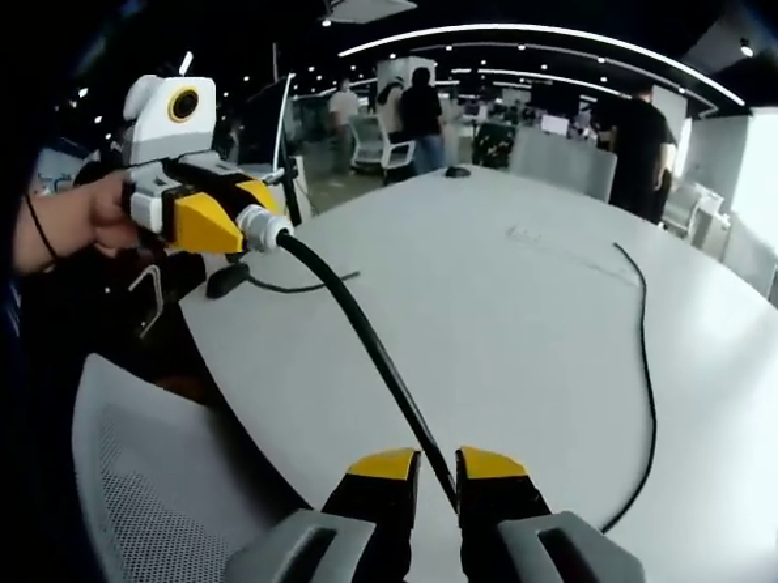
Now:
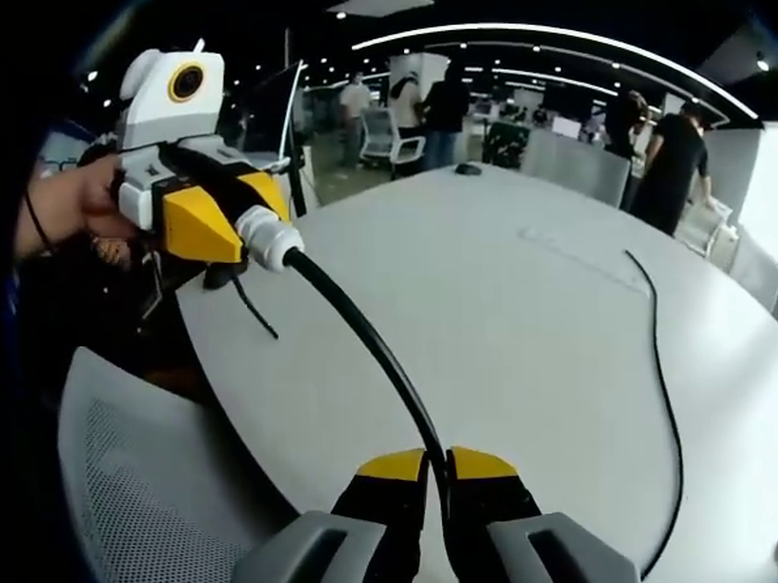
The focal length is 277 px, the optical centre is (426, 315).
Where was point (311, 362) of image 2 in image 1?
[313, 362]
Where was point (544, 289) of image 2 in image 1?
[533, 284]
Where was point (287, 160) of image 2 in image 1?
[280, 171]
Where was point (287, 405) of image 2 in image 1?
[291, 403]
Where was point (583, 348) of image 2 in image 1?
[572, 338]
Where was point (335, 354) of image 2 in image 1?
[335, 354]
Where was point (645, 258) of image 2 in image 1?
[634, 250]
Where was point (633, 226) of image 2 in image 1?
[623, 220]
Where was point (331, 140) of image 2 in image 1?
[322, 148]
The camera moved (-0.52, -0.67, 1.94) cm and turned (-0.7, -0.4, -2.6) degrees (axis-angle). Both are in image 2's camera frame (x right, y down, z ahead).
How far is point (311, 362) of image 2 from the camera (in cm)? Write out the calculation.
Match in image 1: (313, 362)
Lens distortion: too large to triangulate
Depth by eye ≈ 28.9 cm
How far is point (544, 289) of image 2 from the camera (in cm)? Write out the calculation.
Match in image 1: (533, 284)
Lens distortion: too large to triangulate
Depth by eye ≈ 40.4 cm
